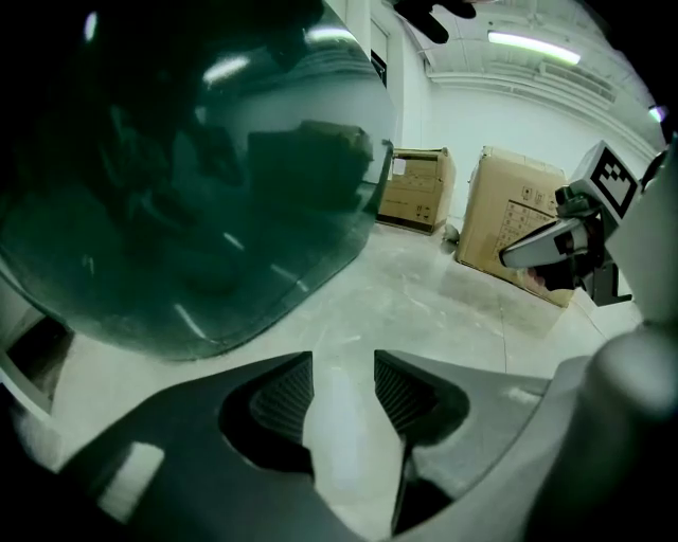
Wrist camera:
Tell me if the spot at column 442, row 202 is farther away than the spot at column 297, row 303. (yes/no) Yes.
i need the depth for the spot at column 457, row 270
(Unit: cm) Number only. 53.6
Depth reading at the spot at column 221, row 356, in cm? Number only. 21.9
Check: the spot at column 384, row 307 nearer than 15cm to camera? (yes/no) No.
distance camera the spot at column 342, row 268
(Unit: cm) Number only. 50.5
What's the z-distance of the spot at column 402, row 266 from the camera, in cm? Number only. 54.2
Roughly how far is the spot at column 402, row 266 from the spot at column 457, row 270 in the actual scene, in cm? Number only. 23.3
